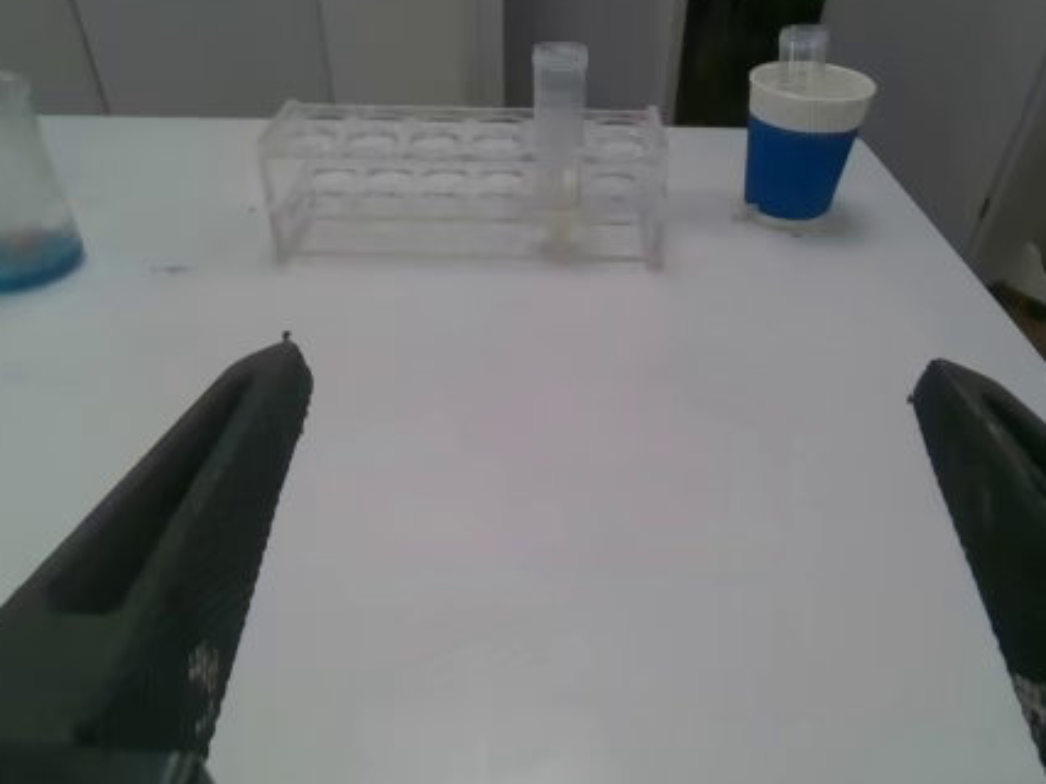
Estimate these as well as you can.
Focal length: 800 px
A grasp on the blue paper cup requires a jaw opening of about 6.2 centimeters.
The estimated length of the blue paper cup is 9.6 centimeters.
